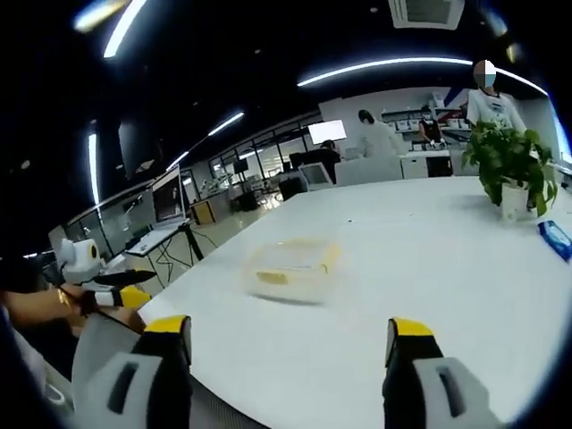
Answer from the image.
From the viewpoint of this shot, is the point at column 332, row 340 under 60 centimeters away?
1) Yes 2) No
1)
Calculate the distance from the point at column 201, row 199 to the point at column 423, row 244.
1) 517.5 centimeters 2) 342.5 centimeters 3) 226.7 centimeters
1)
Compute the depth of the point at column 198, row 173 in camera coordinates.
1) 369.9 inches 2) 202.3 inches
2)
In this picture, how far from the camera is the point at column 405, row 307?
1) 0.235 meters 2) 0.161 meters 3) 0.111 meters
1)
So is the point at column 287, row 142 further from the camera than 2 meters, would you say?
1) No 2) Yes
2)
